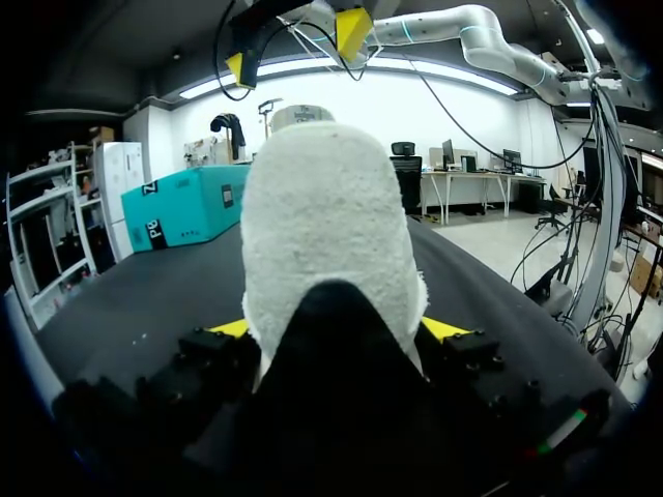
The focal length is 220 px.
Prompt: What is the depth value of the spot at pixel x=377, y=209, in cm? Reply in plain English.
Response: In camera coordinates, the spot at pixel x=377, y=209 has a depth of 6.3 cm.

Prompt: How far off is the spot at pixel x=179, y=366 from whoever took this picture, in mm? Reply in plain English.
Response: The distance between the lens and the spot at pixel x=179, y=366 is 52 mm.

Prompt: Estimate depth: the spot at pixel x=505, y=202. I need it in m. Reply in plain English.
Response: Relative to the camera, the spot at pixel x=505, y=202 sits at a depth of 2.788 m.

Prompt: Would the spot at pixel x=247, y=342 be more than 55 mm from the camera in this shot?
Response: yes

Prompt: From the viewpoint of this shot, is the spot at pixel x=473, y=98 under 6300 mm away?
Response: yes

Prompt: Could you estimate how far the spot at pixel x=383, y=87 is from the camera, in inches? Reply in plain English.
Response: The spot at pixel x=383, y=87 lies at roughly 104.4 in from the camera.

